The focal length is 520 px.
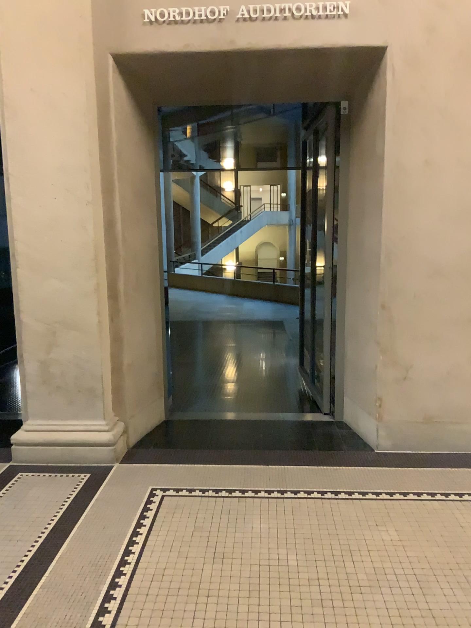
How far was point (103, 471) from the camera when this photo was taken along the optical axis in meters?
3.41

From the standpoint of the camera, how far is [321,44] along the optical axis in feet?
11.0

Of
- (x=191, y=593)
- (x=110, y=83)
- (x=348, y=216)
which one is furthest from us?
(x=348, y=216)

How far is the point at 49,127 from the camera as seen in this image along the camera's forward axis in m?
3.35

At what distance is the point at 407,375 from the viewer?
3.62 meters

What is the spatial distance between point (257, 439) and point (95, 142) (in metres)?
2.39

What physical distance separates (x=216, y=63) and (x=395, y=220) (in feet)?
5.20

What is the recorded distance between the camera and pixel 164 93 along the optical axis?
3.86 m

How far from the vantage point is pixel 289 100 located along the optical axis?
4.02m

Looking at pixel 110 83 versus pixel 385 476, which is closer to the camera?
pixel 385 476

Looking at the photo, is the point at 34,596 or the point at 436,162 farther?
the point at 436,162

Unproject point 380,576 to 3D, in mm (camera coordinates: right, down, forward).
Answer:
(655, 1211, 2346)

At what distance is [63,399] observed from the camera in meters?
3.61

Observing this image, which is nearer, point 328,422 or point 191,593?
point 191,593

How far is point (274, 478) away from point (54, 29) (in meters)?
3.14

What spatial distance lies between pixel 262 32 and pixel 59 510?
10.4 feet

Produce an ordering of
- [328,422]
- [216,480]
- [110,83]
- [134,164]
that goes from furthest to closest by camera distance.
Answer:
[328,422] → [134,164] → [110,83] → [216,480]

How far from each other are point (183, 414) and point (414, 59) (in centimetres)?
321

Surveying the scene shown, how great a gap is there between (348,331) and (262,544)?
1.99m

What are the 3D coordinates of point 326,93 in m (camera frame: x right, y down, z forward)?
(0.69, -1.60, 3.90)

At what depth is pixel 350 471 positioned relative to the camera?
3361mm

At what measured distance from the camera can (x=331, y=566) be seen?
2416 millimetres

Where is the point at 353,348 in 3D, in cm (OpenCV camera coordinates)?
(93, 32, 408)
